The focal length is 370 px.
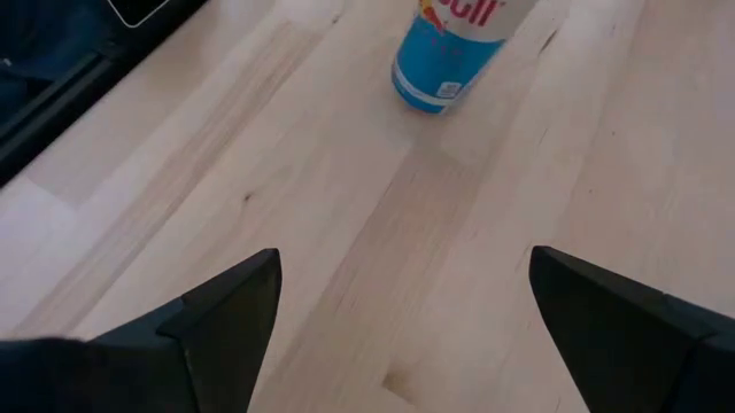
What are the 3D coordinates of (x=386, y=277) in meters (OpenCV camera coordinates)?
(0.010, 0.036, 0.191)

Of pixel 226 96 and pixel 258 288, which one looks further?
pixel 226 96

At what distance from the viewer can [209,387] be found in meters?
0.070

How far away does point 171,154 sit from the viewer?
21.6 cm

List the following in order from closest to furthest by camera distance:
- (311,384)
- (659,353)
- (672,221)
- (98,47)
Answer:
(659,353), (311,384), (672,221), (98,47)

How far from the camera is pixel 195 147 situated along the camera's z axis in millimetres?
218

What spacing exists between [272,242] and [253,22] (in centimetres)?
16.4

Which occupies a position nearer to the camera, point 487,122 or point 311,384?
point 311,384

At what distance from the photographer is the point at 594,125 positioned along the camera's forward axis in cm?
23.3

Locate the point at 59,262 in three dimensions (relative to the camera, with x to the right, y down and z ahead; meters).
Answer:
(-0.156, 0.029, 0.189)

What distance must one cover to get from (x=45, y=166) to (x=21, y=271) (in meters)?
0.061

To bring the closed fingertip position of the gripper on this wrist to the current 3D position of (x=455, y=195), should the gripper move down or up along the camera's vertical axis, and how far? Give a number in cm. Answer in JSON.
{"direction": "up", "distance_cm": 2.4}

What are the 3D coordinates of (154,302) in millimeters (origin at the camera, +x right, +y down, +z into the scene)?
(-104, 47, 182)

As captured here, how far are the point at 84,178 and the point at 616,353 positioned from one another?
251 mm

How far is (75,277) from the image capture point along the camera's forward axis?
186 millimetres

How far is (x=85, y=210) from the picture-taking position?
0.200 meters

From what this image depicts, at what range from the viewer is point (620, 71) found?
252 mm

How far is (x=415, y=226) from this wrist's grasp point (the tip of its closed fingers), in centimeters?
9.5

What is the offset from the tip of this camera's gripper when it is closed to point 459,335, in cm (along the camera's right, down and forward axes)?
(3.5, 4.4, 7.1)

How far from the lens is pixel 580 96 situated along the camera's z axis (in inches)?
9.53

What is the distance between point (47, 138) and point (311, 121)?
15.6cm

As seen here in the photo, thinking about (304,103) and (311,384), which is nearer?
(311,384)

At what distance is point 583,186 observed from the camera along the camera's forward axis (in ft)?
0.707

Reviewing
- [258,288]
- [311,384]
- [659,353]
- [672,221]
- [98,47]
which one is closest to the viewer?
[659,353]

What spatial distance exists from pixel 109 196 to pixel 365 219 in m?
0.141

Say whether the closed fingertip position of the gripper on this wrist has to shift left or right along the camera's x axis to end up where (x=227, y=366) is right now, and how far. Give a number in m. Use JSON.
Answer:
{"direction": "left", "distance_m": 0.039}

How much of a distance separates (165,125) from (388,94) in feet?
0.450
